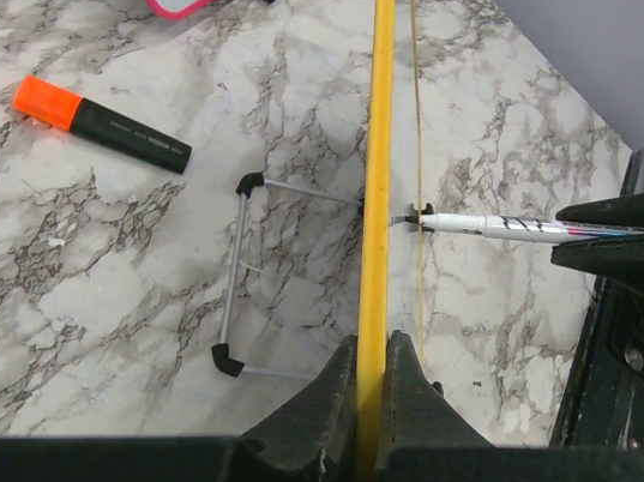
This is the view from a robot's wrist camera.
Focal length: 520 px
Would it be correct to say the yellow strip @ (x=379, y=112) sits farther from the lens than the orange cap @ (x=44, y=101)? no
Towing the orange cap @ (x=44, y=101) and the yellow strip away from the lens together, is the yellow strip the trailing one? yes
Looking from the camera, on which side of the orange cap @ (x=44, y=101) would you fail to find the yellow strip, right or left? left
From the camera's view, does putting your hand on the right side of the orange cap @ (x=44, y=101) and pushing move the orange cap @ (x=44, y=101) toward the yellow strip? no
